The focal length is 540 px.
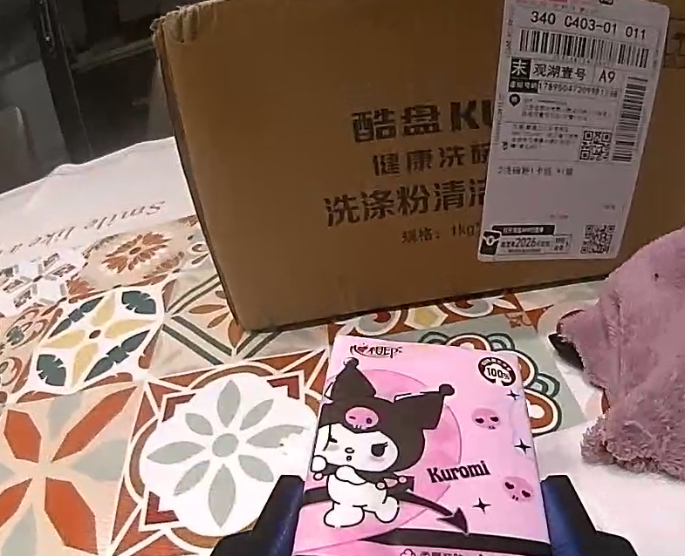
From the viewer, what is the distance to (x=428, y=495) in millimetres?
96

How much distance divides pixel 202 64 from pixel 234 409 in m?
0.135

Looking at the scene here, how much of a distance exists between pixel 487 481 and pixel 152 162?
21.75 inches

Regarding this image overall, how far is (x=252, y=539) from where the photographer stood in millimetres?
85

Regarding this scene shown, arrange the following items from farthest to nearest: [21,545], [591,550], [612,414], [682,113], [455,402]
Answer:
[682,113] → [21,545] → [612,414] → [455,402] → [591,550]

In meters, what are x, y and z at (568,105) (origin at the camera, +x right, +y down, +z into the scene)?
(0.089, -0.073, 0.198)

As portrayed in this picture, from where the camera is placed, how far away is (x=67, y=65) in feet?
4.624

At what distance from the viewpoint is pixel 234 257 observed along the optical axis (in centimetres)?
22.9

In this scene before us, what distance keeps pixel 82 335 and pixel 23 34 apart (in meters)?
3.447

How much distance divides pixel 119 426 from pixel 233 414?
0.055 meters

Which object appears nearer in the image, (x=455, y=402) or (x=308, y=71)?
(x=455, y=402)

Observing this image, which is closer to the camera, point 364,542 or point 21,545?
point 364,542

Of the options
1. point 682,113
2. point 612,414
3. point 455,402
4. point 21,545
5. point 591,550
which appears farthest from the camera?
point 682,113

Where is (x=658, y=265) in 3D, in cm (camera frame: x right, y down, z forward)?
(11.3, -0.8, 17.1)

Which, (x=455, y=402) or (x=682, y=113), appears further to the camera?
(x=682, y=113)

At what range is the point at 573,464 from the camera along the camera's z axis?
5.74 inches

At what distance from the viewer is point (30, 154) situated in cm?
69.1

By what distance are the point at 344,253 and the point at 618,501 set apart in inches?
5.84

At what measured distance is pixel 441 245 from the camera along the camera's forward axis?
232 millimetres

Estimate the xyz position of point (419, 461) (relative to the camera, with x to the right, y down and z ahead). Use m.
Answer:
(0.015, 0.037, 0.104)

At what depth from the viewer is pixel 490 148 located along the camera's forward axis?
208 mm

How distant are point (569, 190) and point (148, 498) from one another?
0.214 meters

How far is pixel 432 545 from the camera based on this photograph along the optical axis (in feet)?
0.284
